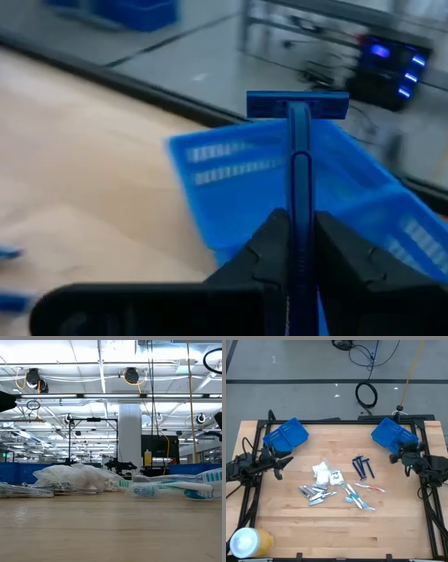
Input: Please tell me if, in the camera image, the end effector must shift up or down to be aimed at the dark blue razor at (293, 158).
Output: up
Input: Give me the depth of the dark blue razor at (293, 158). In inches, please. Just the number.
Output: 4.1
